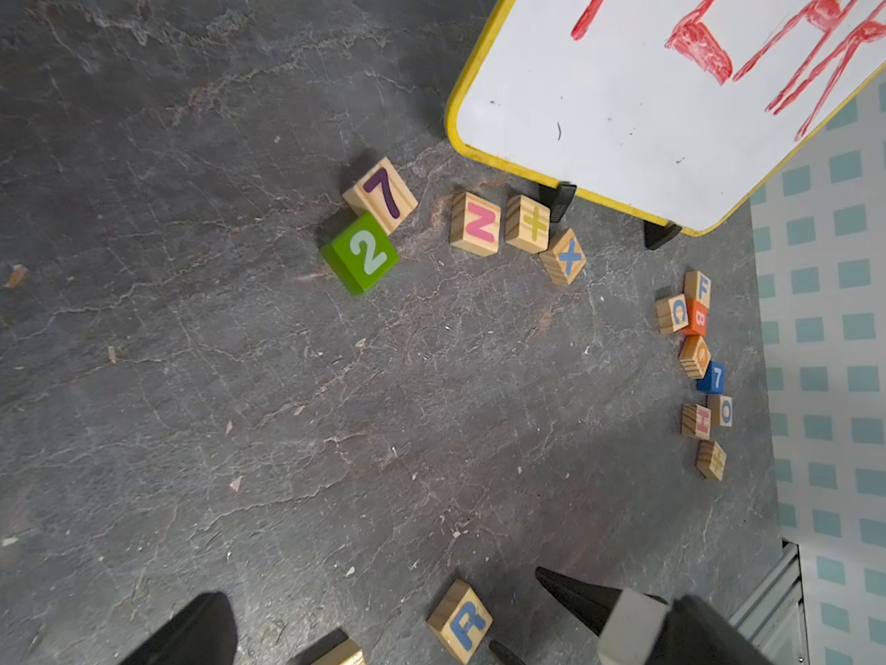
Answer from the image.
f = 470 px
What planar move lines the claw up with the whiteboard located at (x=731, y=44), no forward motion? Right: 17.9 cm; up: 11.9 cm.
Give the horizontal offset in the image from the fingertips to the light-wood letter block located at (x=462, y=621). Right: 0.9 cm.
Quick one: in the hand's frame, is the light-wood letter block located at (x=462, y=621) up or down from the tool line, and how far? Down: 16.7 cm.
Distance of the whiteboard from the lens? Around 29.3 cm.
